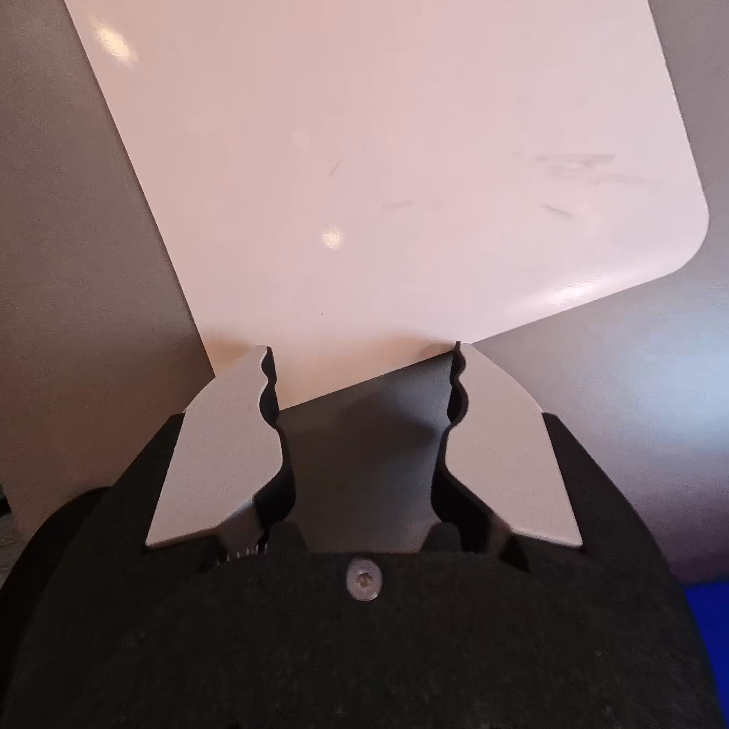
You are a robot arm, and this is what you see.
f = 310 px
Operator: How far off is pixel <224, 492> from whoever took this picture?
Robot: 6.7 centimeters
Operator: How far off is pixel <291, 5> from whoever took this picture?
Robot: 13.7 centimeters
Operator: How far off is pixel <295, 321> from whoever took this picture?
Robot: 15.4 centimeters
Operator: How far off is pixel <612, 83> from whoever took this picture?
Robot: 12.6 centimeters
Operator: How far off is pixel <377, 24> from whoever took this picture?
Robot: 13.4 centimeters
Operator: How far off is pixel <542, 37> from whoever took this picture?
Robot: 12.7 centimeters
